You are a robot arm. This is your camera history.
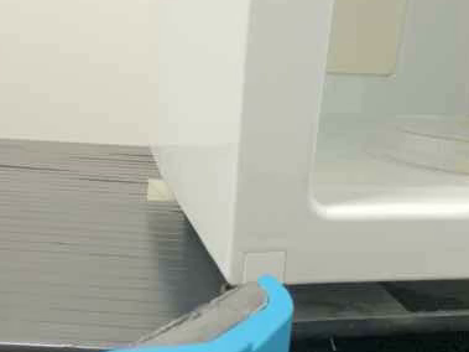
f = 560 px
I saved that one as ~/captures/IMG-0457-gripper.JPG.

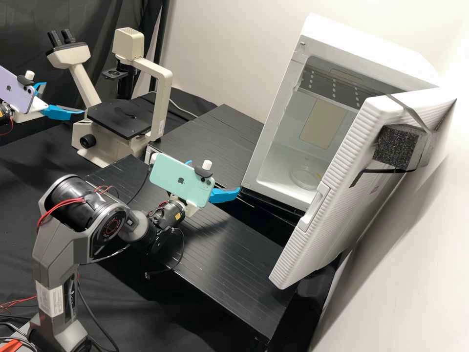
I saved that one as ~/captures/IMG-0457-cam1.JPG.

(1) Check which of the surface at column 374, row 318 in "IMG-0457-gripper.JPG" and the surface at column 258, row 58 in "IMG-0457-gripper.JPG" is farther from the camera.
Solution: The surface at column 374, row 318 in "IMG-0457-gripper.JPG"
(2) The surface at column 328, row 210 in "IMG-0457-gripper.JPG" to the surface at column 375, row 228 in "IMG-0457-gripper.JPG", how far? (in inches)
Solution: 1.0 inches
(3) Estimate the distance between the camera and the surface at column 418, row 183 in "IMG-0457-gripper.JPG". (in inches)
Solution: 12.1 inches
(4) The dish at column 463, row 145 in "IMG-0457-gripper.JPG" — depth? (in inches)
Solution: 13.1 inches
